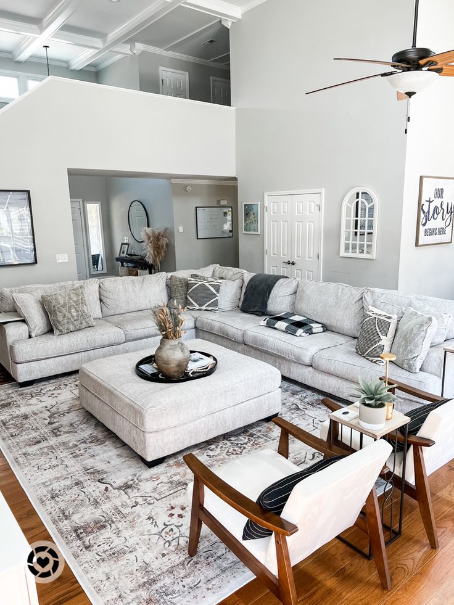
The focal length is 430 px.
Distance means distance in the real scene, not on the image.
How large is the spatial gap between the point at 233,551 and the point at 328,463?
53cm

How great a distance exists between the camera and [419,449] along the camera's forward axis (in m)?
2.01

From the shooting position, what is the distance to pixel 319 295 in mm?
4484

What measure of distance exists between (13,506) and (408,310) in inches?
120

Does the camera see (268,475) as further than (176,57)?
No

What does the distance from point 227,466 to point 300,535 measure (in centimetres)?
62

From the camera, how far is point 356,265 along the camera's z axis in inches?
231

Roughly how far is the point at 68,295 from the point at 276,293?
2247mm

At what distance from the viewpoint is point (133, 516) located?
2381 millimetres

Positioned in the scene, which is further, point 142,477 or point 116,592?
point 142,477

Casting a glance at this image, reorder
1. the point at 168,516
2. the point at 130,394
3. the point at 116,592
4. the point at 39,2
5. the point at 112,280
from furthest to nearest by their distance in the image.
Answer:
the point at 39,2, the point at 112,280, the point at 130,394, the point at 168,516, the point at 116,592

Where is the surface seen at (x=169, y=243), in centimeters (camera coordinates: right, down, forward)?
(-114, -119, 871)

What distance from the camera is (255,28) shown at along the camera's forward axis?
6.77m

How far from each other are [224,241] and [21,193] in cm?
463

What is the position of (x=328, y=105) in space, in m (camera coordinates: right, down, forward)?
(1.37, -2.66, 5.88)

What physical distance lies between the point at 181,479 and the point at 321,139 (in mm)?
5023

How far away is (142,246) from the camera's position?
9445mm

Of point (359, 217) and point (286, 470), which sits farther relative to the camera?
point (359, 217)

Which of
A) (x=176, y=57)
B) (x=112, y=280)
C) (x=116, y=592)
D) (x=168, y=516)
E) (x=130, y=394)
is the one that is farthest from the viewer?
(x=176, y=57)

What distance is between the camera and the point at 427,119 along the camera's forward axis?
209 inches

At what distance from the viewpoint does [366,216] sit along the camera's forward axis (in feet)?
18.5

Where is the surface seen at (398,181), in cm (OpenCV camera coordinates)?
(206, -146, 523)

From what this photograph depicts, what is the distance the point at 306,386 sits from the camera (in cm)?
411
